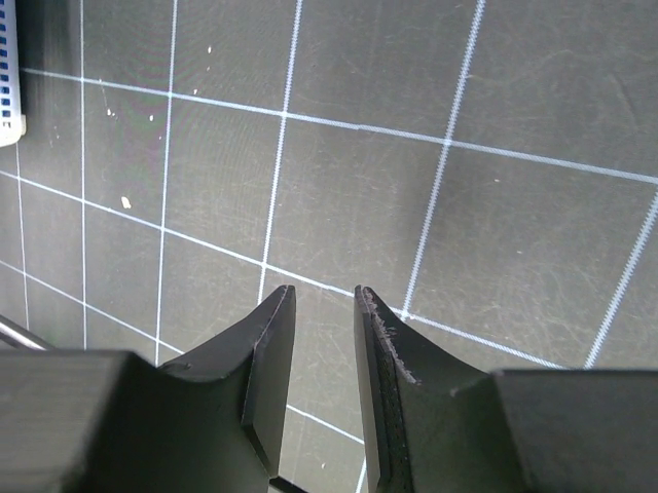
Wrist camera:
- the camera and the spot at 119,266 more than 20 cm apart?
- yes
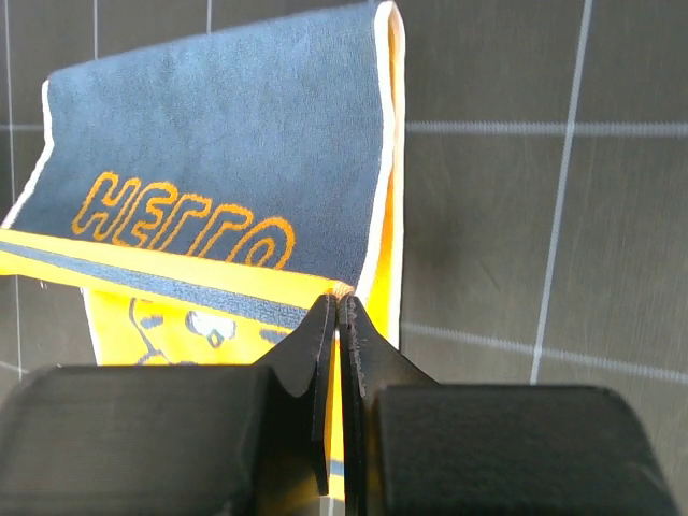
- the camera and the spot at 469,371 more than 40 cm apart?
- no
